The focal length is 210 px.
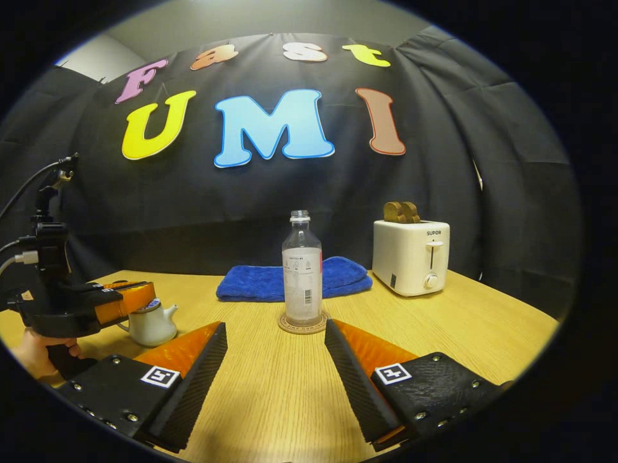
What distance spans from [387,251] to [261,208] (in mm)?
350

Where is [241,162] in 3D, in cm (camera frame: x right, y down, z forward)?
(-18.6, -22.6, 53.0)

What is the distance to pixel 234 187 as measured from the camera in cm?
53.2

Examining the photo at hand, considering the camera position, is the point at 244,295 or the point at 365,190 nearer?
the point at 244,295

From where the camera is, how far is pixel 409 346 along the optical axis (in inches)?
8.65

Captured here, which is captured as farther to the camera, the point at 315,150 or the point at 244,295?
the point at 315,150

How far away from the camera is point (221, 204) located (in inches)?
20.92

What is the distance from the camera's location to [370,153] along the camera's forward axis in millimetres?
587

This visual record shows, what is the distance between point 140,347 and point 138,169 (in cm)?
62.8

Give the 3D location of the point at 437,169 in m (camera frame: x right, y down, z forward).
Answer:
(0.504, -0.265, 0.637)

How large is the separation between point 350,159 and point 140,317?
647mm

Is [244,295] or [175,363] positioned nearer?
[175,363]

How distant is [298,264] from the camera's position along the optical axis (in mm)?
278

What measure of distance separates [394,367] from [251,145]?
0.617m

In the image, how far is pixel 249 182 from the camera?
537 millimetres

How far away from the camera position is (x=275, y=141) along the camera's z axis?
53.9cm

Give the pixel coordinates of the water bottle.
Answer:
[302,278]

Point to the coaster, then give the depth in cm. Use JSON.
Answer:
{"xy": [302, 323], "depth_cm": 29.0}

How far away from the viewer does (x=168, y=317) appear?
219mm

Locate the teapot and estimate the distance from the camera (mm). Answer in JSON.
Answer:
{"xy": [151, 323], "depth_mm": 188}
